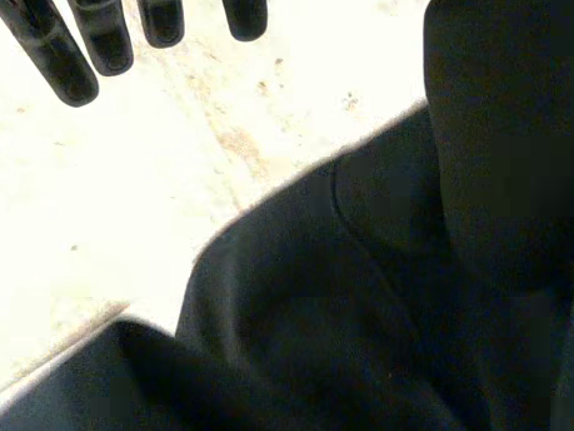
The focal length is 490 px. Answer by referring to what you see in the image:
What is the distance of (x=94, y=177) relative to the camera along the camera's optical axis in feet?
1.821

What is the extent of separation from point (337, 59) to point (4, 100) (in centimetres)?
41.7

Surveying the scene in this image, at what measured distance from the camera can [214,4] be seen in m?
0.586

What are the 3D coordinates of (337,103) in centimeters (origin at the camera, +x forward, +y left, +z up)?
(68.2, -6.8, 15.5)

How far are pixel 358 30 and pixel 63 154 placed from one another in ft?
1.375

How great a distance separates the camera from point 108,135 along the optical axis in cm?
55.3

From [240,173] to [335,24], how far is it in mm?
238

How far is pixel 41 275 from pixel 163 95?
254 mm

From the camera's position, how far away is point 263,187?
2.154ft

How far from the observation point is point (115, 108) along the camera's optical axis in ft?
1.811

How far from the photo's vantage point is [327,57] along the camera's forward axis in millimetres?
661

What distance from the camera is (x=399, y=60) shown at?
713 mm

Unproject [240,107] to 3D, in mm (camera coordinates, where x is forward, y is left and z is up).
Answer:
(620, 59, 138)

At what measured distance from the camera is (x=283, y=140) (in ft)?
2.154

